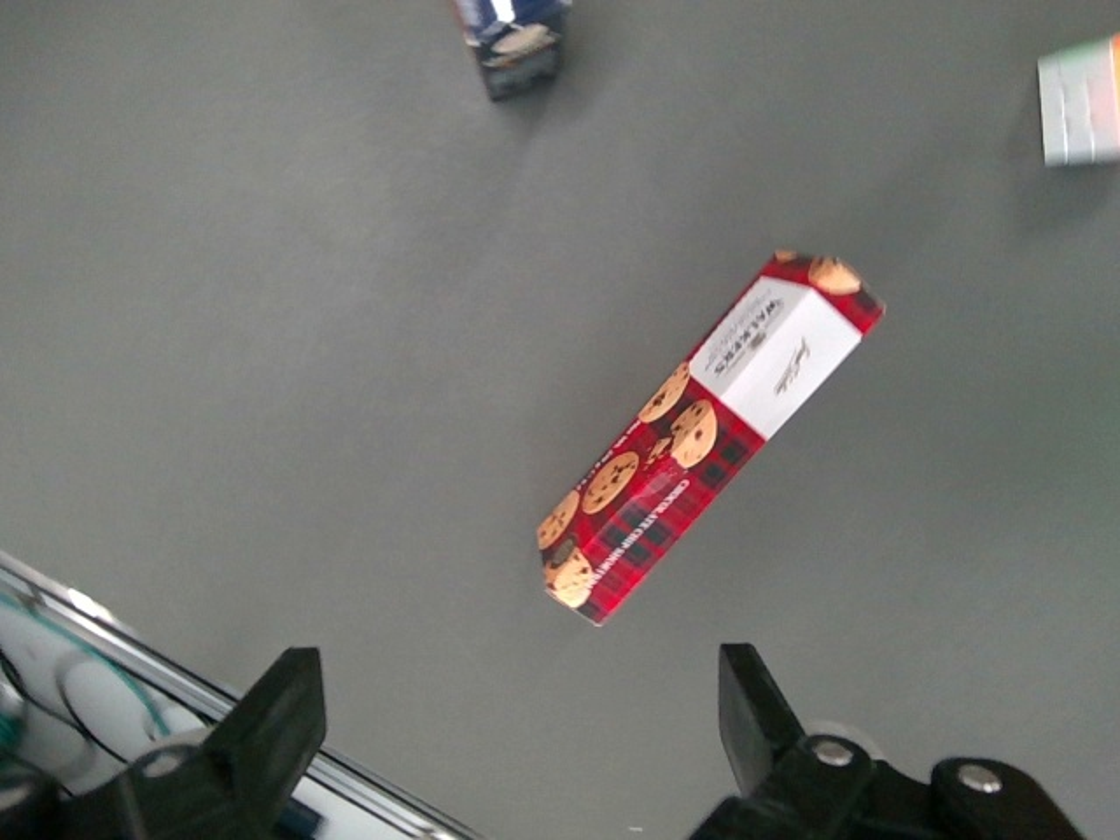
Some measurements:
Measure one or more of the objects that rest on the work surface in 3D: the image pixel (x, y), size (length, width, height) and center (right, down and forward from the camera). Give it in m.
- red cookie box: [797, 321]; [0.232, 0.047, 0.090]; [0.076, 0.004, 0.402] m

